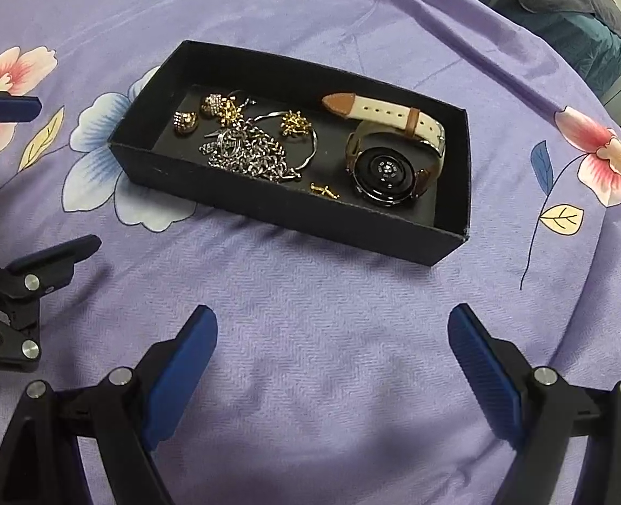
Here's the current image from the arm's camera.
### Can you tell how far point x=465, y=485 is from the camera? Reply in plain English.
It's 13.3 cm away.

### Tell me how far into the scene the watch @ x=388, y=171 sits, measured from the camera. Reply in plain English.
19.6 cm, roughly.

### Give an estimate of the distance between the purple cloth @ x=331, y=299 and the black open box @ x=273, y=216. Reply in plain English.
It's about 5.4 cm.

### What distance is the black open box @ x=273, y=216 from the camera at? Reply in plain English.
Estimated at 17.6 cm.

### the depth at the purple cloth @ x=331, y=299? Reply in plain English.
Roughly 17.5 cm.

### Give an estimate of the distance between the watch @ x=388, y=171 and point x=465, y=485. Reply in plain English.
~19.3 cm

